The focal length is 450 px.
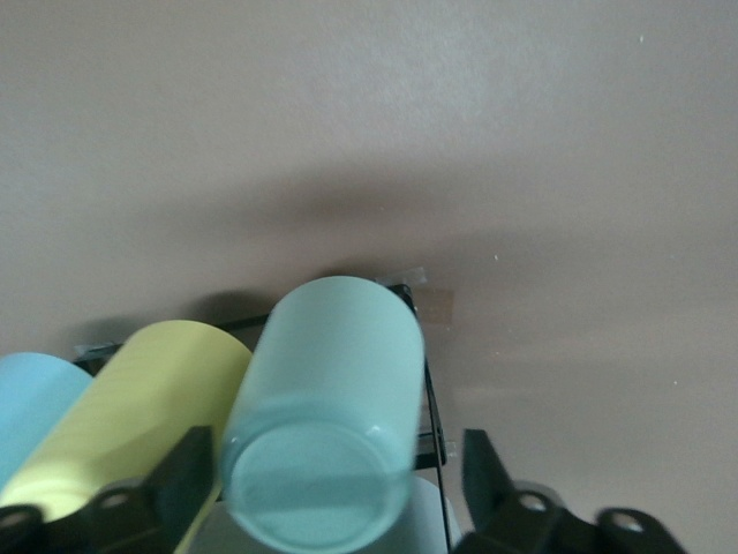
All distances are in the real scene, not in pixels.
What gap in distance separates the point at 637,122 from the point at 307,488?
0.247 m

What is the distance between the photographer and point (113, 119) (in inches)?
9.81

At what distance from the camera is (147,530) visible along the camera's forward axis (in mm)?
98

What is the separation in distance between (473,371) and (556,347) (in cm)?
5.5

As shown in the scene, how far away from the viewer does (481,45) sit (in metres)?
0.232

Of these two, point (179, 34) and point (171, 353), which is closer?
point (171, 353)

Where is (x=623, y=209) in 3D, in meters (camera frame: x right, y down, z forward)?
(0.146, -0.040, 0.257)

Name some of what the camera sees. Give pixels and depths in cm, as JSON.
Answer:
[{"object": "mint green cup", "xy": [329, 409], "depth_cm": 12.9}]

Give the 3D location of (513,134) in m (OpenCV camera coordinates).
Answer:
(0.078, -0.080, 0.246)

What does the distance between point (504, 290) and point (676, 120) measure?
0.130 meters

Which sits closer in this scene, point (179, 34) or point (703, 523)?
point (179, 34)

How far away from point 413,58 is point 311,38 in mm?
54

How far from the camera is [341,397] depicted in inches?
5.18

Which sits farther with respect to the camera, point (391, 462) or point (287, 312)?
point (287, 312)

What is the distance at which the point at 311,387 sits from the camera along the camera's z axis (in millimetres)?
133

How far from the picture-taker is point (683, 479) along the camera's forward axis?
0.314 metres

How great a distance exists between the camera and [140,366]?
0.170 meters

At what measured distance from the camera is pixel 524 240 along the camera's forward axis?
264 millimetres
